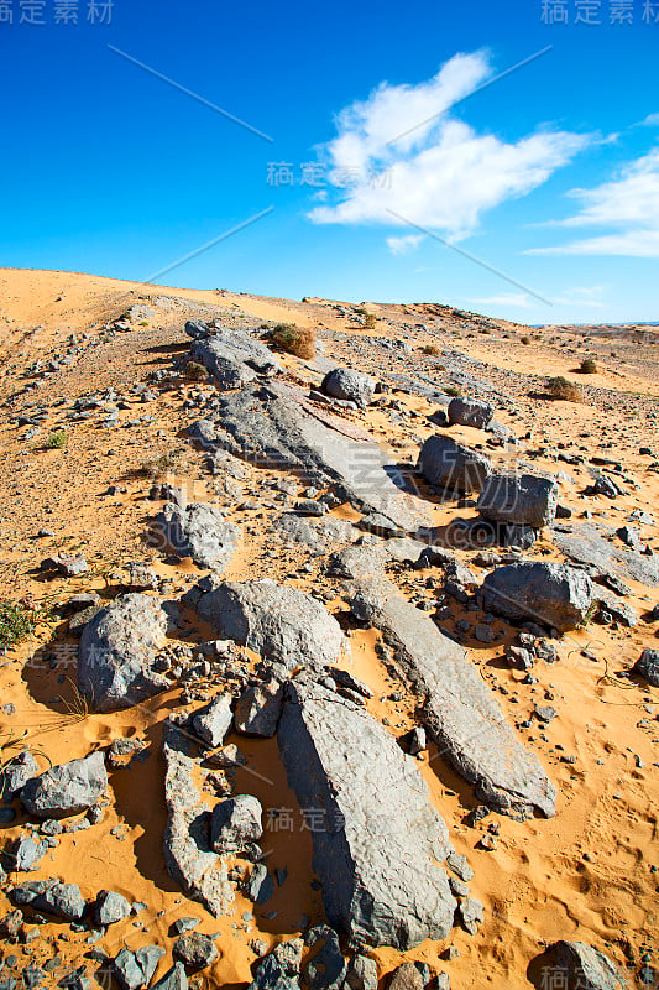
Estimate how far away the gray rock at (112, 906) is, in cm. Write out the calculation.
Opposite edges: (93, 909), (131, 909)
Actual size ≈ 24.5 cm
Apparent size = 131 - 93 = 38 px
Focal length ≈ 470 px
Depth = focal length · actual size / apparent size = 470 · 24.5 / 38 = 303.0 cm
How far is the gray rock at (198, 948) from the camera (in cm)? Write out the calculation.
Opposite edges: (173, 952), (219, 952)
Actual size ≈ 28.1 cm
Apparent size = 219 - 173 = 46 px
Depth = focal length · actual size / apparent size = 470 · 28.1 / 46 = 287.1 cm
